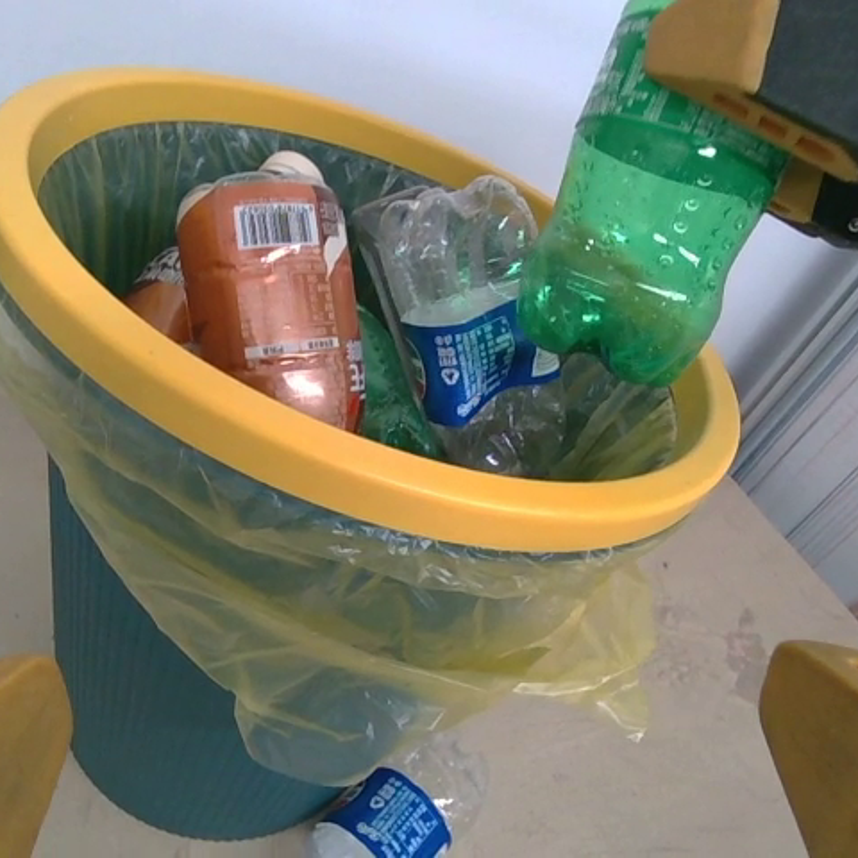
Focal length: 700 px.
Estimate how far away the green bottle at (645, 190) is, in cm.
20.6
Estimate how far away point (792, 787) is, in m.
0.087
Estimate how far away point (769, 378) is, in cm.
89.0
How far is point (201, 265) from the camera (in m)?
0.226
